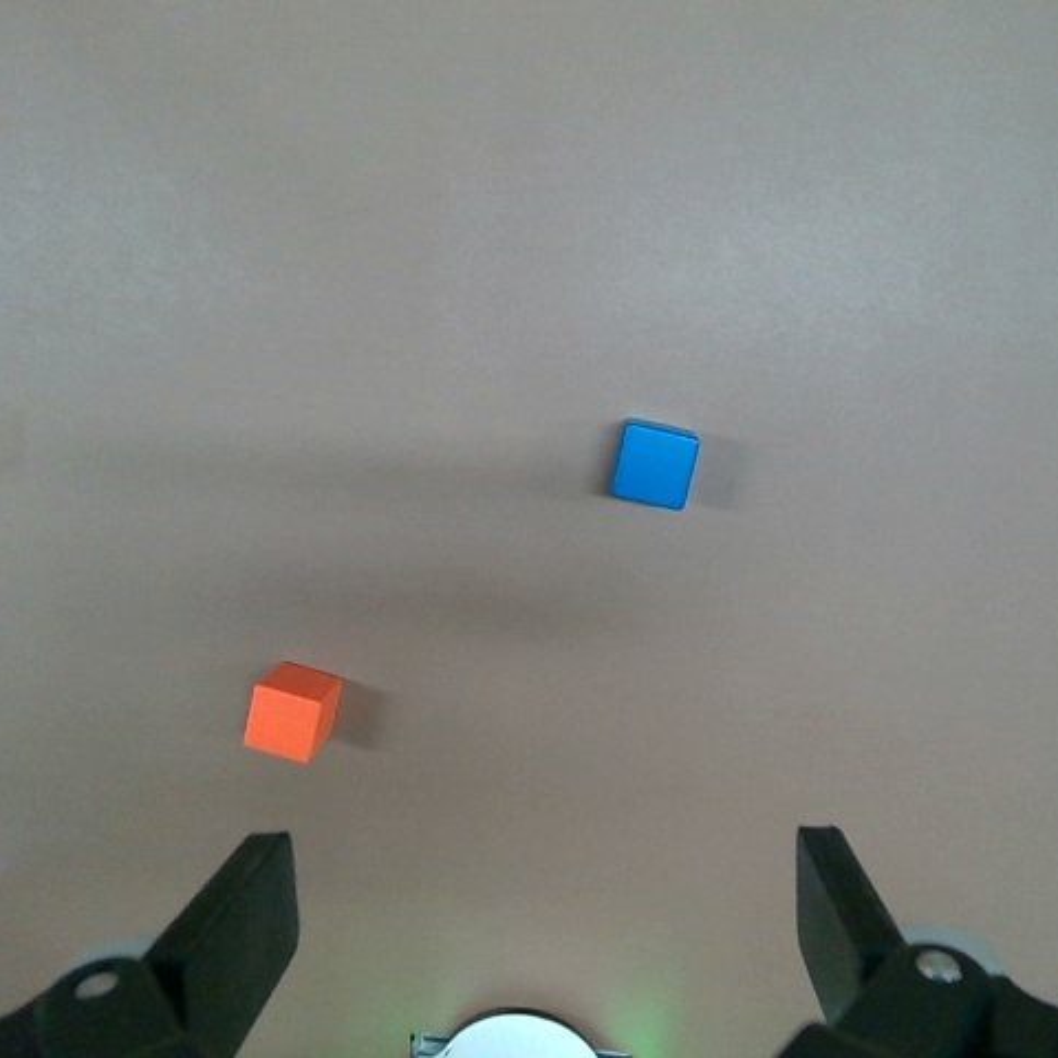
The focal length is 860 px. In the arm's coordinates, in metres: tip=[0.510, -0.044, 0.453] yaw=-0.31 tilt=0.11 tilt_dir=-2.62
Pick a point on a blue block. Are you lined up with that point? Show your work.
Blue block: at (653, 474)
Where the gripper would land: (625, 500)
Error right in the picture: about 0.019 m
Error up in the picture: about 0.017 m
Picture right, in the arm's axes = (cos(yaw), sin(yaw)) = (cos(-0.31), sin(-0.31)) = (0.952, -0.305)
Picture up, in the arm's axes = (-sin(yaw), cos(yaw)) = (0.305, 0.952)
Move = error right * picture right + error up * picture up = 0.019 * (0.952, -0.305) + 0.017 * (0.305, 0.952) = (0.023, 0.010) m
New position = tip + move = (0.510, -0.044) + (0.023, 0.010) = (0.533, -0.034) m
Length of the move = sqrt(0.023^2 + 0.010^2) = 0.025 m
Lined up (within 0.02 m)? 0.025 >= 0.02, so no
